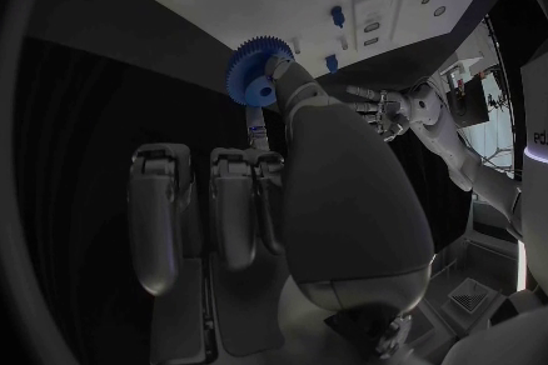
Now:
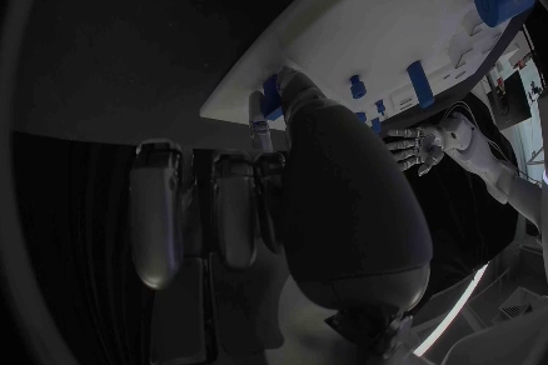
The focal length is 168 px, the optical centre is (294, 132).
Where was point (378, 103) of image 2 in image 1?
[335, 9]
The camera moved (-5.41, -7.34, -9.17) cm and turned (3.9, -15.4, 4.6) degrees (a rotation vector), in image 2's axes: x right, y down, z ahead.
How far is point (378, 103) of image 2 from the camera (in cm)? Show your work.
In image 1: (335, 9)
Lens distortion: too large to triangulate
Depth by eye ≈ 26.0 cm
